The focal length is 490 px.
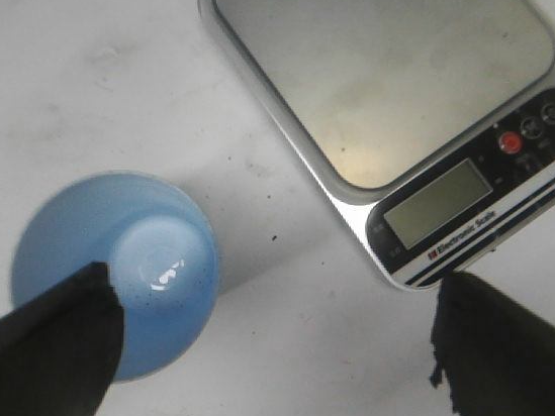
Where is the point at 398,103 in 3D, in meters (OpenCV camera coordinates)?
(0.059, -0.051, 0.240)

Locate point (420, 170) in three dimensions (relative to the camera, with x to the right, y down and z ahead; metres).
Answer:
(0.069, -0.018, 0.238)

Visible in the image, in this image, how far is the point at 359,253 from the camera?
26.7 cm

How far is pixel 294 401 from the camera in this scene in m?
0.259

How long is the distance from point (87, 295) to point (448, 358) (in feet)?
0.255

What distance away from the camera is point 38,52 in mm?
279

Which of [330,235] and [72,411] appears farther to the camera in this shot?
[330,235]

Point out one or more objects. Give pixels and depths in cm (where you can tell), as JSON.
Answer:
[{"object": "scale", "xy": [384, 72], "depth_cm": 24.0}, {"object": "cup", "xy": [114, 272]}]

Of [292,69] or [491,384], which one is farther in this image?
[292,69]

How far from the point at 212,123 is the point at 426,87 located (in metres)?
0.115

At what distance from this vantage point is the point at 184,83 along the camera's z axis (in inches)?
10.92

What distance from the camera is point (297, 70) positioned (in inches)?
9.47

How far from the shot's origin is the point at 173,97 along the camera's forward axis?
0.276m

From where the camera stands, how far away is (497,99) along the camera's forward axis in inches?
9.52

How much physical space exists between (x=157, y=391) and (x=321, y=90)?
173 millimetres

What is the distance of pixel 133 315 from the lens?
0.849 ft

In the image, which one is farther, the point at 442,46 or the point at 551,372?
the point at 442,46

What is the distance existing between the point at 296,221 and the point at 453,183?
8.3cm
